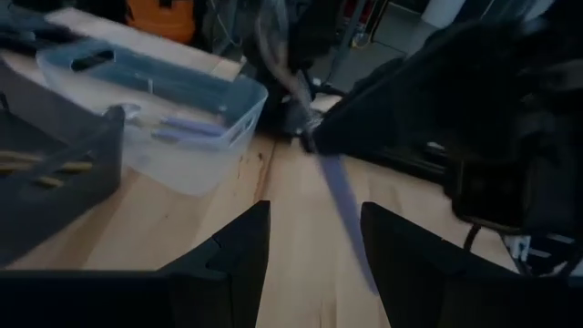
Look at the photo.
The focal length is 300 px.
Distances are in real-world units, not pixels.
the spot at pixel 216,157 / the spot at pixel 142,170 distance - 0.083 metres
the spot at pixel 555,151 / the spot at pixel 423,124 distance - 0.061 metres
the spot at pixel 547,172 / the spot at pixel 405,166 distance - 0.308 metres
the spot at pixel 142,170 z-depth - 0.310 metres
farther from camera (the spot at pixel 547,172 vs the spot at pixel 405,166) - the spot at pixel 405,166
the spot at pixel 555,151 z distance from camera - 0.130 metres
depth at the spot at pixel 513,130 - 0.117 metres
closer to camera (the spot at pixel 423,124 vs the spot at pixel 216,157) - the spot at pixel 423,124
